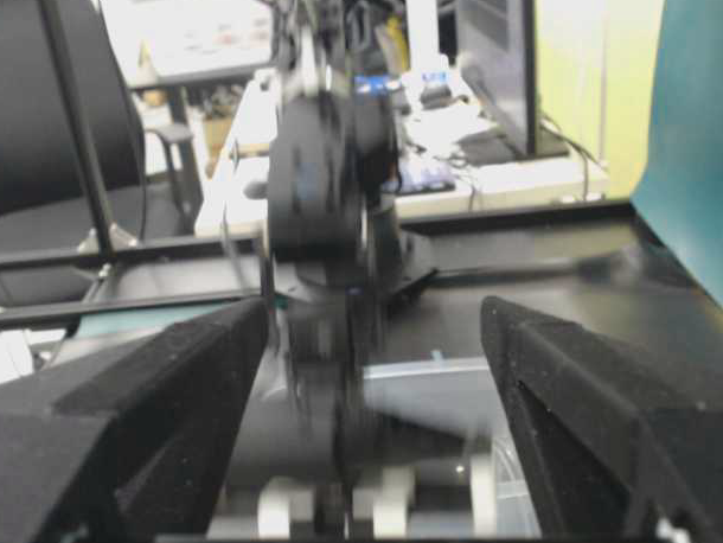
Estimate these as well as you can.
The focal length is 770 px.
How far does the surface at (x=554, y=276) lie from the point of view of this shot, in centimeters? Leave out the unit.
79.5
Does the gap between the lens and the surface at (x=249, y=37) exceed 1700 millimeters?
yes
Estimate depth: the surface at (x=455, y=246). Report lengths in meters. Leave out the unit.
0.886
